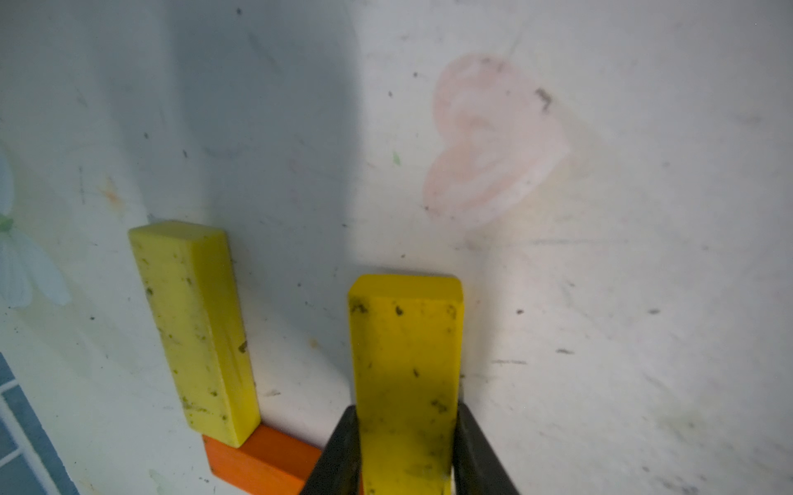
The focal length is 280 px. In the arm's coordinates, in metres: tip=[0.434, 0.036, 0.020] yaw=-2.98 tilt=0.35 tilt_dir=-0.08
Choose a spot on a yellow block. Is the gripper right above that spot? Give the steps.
Yellow block: pixel (406, 343)
Going straight down, the gripper lands at: (402, 415)
Gap right in the image ≈ 0.005 m
Gap up in the image ≈ 0.036 m
Image right, in the arm's axes = (cos(yaw), sin(yaw)) = (cos(-2.98), sin(-2.98)) = (-0.987, -0.161)
Image up, in the arm's axes = (-sin(yaw), cos(yaw)) = (0.161, -0.987)
Move = gap right * image right + gap up * image up = 0.005 * (-0.987, -0.161) + 0.036 * (0.161, -0.987) = (0.001, -0.036) m
New position = tip + move = (0.434, 0.036) + (0.001, -0.036) = (0.435, 0.000) m
Length of the move = sqrt(0.001^2 + (-0.036)^2) = 0.036 m
Lined up (within 0.02 m)? 0.036 >= 0.02, so no
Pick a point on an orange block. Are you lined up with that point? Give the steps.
Orange block: pixel (262, 463)
Going straight down, the gripper lands at: (402, 415)
Gap right in the image ≈ -0.058 m
Gap up in the image ≈ -0.037 m
Image right, in the arm's axes = (cos(yaw), sin(yaw)) = (cos(-2.98), sin(-2.98)) = (-0.987, -0.161)
Image up, in the arm's axes = (-sin(yaw), cos(yaw)) = (0.161, -0.987)
Move = gap right * image right + gap up * image up = -0.058 * (-0.987, -0.161) + (-0.037) * (0.161, -0.987) = (0.051, 0.046) m
New position = tip + move = (0.434, 0.036) + (0.051, 0.046) = (0.485, 0.082) m
Length of the move = sqrt(0.051^2 + 0.046^2) = 0.069 m
Lined up (within 0.02 m)? 0.069 >= 0.02, so no
